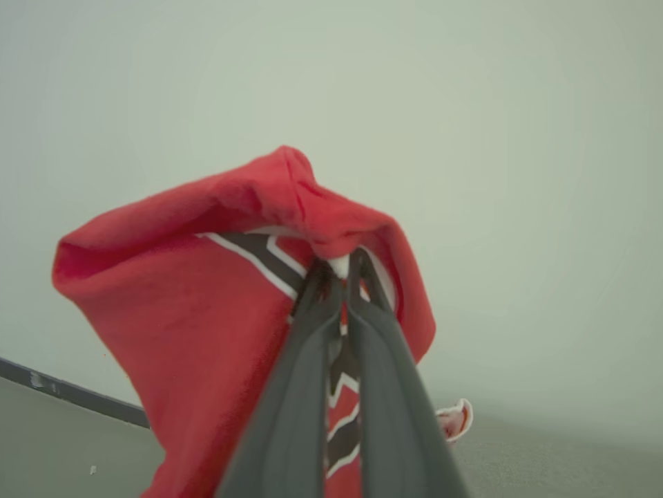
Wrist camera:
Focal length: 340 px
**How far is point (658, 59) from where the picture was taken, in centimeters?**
35.9 centimeters

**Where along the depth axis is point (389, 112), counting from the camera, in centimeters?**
43.1 centimeters

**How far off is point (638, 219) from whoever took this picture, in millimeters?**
411 millimeters

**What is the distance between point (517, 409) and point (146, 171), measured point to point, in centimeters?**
68.4 centimeters

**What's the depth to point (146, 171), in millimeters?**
513 millimeters

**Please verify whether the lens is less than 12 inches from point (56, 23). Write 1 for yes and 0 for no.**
0

